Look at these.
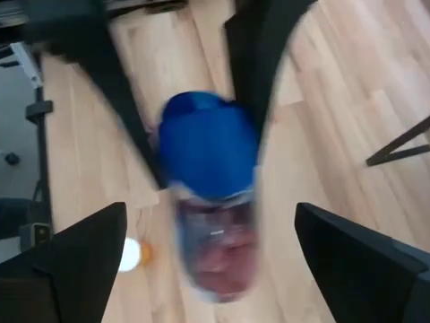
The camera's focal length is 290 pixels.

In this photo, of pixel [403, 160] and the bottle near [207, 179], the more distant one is pixel [403, 160].
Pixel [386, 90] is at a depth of four hundred eighty-seven millimetres.
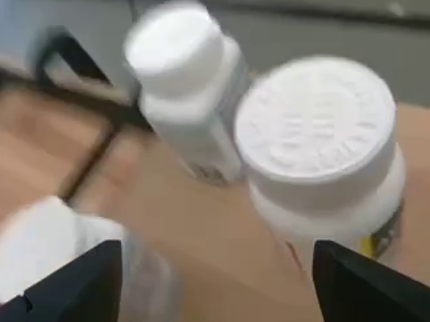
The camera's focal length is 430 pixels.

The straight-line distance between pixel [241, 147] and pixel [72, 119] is four hundred sixty-four millimetres.
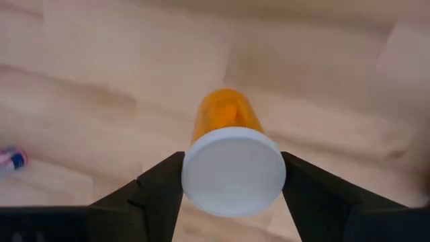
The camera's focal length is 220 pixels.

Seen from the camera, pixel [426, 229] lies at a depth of forty millimetres.
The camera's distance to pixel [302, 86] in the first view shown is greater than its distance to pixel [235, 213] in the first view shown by three hundred ninety-three millimetres.
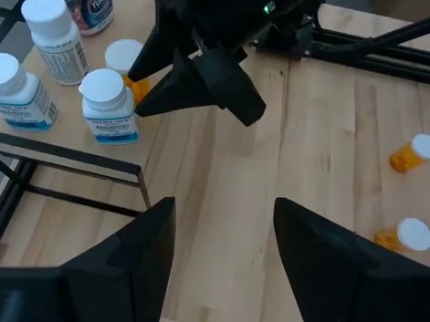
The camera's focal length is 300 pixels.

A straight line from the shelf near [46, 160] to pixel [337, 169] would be four hundred fifty-three millimetres long.
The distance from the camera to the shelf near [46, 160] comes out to three hundred sixteen millimetres.
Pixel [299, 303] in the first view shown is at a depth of four hundred nine millimetres.
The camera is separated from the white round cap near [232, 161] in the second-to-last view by eighty-nine millimetres.
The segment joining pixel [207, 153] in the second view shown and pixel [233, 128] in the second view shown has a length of eighteen millimetres.
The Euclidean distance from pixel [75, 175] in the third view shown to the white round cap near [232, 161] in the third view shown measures three hundred forty millimetres.
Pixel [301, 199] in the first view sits four hundred fifty millimetres from the camera.
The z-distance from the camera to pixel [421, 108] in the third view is two hundred twenty-seven millimetres.
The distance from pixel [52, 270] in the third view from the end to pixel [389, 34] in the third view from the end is one thousand six hundred fifty-five millimetres.
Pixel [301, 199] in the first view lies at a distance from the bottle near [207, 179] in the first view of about three hundred seventy millimetres.
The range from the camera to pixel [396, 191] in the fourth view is five hundred twenty-three millimetres.
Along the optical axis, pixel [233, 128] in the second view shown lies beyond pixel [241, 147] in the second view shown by seventy-nine millimetres.
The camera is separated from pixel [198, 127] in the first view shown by one hundred eleven millimetres.
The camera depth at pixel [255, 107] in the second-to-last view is two hundred fifty-eight millimetres.
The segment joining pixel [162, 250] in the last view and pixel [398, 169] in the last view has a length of five hundred seventy-two millimetres.
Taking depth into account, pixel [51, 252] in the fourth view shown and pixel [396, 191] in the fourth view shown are five hundred sixty-seven millimetres apart.
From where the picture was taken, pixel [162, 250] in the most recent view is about eighty-three millimetres away.
